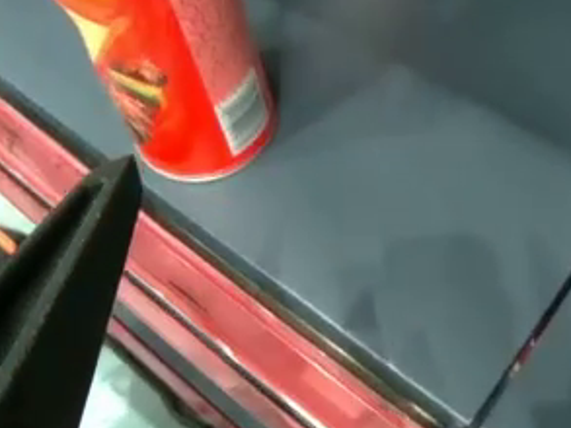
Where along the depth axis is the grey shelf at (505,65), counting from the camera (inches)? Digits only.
11.6

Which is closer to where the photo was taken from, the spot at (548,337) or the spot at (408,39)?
spot at (548,337)

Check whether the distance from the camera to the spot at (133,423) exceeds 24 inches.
Yes

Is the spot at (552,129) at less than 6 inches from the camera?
No

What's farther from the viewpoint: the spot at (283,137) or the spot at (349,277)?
spot at (283,137)

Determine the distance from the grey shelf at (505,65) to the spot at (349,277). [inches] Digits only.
5.2

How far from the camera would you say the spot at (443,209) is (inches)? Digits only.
10.5

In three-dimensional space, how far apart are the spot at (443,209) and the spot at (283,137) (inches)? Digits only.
3.2

